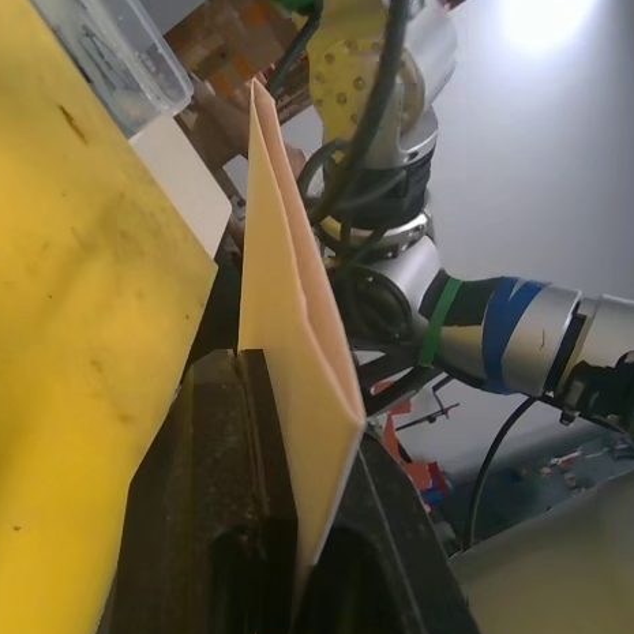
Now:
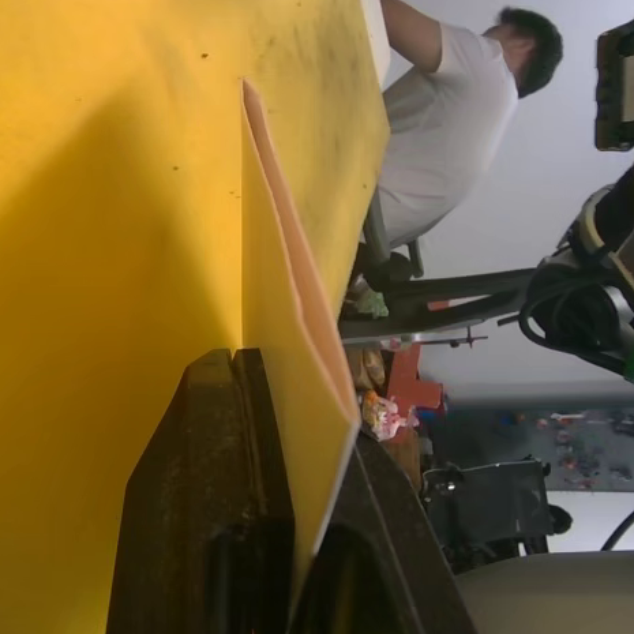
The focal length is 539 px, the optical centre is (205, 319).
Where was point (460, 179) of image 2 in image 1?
hidden
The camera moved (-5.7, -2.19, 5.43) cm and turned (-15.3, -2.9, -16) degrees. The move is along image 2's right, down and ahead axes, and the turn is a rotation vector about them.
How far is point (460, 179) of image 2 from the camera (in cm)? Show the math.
Same point in image 1: hidden, so can't triangulate
Depth by eye ≈ 104.1 cm
